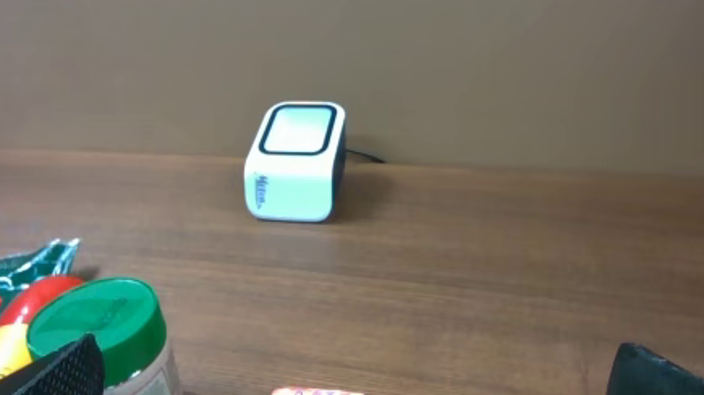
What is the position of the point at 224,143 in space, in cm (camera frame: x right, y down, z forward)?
(-16.5, -7.1, 67.7)

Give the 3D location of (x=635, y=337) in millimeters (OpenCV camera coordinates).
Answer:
(195, 96, 362)

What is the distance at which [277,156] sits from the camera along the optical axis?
51.6cm

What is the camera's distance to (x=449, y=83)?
1.906 feet

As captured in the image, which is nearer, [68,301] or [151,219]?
[68,301]

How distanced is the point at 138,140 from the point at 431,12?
16.47 inches

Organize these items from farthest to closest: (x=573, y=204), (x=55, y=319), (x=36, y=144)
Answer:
(x=36, y=144), (x=573, y=204), (x=55, y=319)

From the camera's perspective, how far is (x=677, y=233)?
0.47m

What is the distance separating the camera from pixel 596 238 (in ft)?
1.55

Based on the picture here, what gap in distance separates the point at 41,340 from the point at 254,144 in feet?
0.99

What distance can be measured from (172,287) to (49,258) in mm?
112

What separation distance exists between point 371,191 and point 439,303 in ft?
0.64

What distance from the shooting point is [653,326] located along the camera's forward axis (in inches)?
14.58

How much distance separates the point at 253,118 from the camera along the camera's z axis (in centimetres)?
65.2

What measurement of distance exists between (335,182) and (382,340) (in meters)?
0.20

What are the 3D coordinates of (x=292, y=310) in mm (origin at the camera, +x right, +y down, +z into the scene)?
(-46, 85, 406)

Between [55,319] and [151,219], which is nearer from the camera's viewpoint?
[55,319]

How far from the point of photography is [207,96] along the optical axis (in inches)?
25.60

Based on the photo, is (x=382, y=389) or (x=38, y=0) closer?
(x=382, y=389)

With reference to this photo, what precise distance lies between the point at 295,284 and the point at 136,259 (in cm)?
15.5

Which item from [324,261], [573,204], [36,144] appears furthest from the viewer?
[36,144]

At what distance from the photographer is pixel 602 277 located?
422mm

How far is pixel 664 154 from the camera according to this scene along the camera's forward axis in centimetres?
56.8
